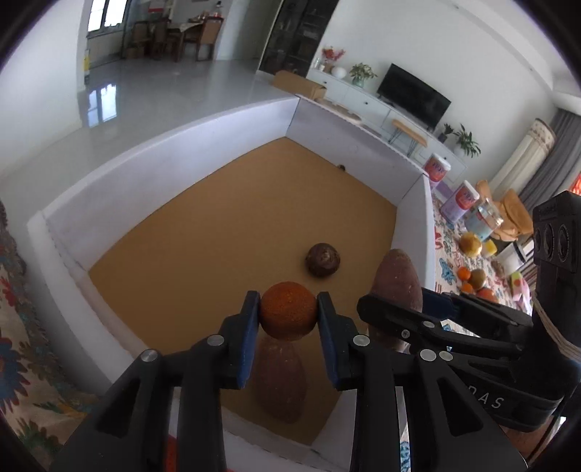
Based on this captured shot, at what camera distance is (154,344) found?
0.156 m

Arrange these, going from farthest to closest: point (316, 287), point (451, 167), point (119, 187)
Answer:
point (451, 167)
point (316, 287)
point (119, 187)

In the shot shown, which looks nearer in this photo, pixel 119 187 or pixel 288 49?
pixel 119 187

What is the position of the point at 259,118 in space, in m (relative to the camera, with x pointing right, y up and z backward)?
(-0.045, 0.195, -0.319)

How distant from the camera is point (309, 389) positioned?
0.176 metres

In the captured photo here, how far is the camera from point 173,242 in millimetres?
222

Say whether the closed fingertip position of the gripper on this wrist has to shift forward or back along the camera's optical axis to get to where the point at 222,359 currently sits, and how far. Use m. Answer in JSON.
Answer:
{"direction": "back", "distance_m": 0.067}

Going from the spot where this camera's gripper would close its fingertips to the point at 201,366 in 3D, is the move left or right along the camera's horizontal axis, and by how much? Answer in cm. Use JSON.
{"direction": "left", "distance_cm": 2.5}

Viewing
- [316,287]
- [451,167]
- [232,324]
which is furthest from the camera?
[451,167]

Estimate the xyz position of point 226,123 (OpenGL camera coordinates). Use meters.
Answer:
(-0.079, 0.153, -0.258)

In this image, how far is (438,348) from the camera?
0.070 metres

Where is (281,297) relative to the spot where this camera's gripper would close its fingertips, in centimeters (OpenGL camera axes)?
(-0.2, 0.9, 3.1)

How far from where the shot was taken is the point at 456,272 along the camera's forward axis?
378 millimetres

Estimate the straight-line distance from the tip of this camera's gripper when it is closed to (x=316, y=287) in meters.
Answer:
0.124

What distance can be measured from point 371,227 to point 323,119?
0.741ft

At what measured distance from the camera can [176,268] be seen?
0.679 ft

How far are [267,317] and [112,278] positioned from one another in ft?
0.604

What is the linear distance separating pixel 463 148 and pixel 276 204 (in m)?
2.939

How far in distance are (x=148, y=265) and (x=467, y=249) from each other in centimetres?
63.3

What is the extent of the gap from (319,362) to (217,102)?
217.2 centimetres

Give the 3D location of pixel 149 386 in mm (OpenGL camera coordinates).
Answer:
(-40, -42, -45)

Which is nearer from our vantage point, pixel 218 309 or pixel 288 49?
pixel 218 309

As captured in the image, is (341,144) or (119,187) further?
(341,144)

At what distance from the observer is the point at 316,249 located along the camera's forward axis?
0.817 feet

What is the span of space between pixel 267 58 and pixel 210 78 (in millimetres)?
980

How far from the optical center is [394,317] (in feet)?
0.325

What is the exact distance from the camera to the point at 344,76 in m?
2.242
